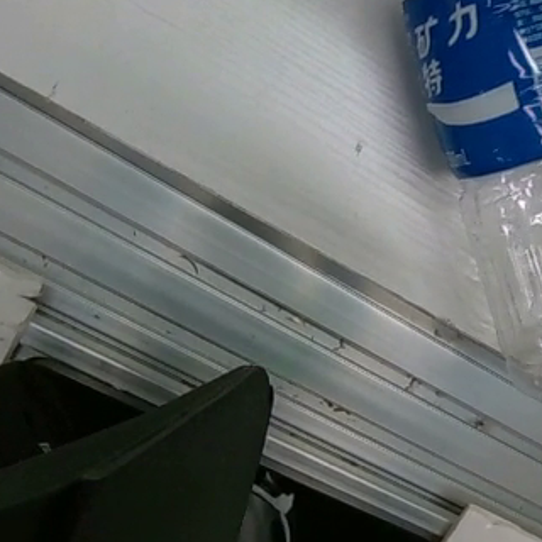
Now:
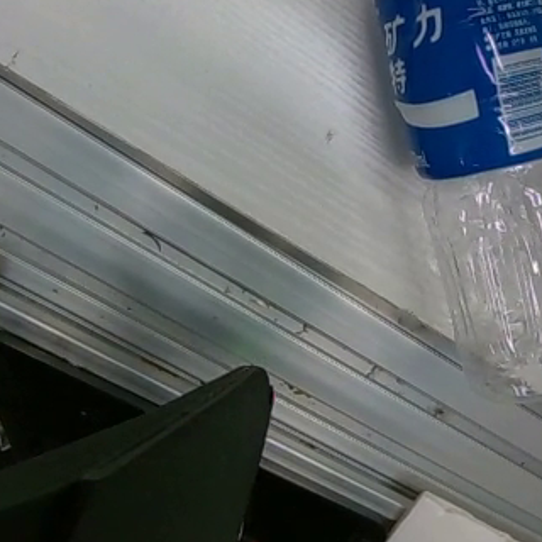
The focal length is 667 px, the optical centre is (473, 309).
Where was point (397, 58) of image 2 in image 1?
[431, 59]
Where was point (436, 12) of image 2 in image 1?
[470, 9]
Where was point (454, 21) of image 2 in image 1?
[489, 16]
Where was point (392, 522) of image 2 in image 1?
[439, 538]
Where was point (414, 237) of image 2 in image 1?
[449, 244]
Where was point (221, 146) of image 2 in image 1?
[254, 163]
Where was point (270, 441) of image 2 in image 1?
[314, 461]
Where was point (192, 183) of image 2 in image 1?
[227, 202]
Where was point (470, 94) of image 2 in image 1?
[508, 86]
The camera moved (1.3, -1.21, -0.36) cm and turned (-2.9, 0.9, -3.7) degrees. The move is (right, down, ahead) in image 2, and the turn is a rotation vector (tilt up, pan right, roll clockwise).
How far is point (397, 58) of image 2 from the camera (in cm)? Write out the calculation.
Match in image 1: (431, 59)
Lens distortion: small
Without the rotation = (431, 59) rotated by (2.9, -0.9, 3.7) degrees = (437, 17)
Shift in y = 17 - 58 = -41 px
Pixels from centre = 17 - 309 = -292 px
Depth = (focal length * move down - pixels from centre * move ahead) / shift = (667 * (-1.21) - (-292) * (-0.36)) / (-41) = (-807.07 - 105.12) / (-41) = -912.19 / (-41) = 22.2 cm
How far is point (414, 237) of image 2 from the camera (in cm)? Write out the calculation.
Match in image 1: (449, 244)
Lens distortion: small
Without the rotation = (449, 244) rotated by (2.9, -0.9, 3.7) degrees = (444, 208)
Shift in x = 444 - 414 = 30 px
Pixels from centre = 444 - 473 = -29 px
Depth = (focal length * move right - pixels from centre * move ahead) / shift = (667 * 1.3 - (-29) * (-0.36)) / 30 = (867.1 - 10.44) / 30 = 856.66 / 30 = 28.6 cm
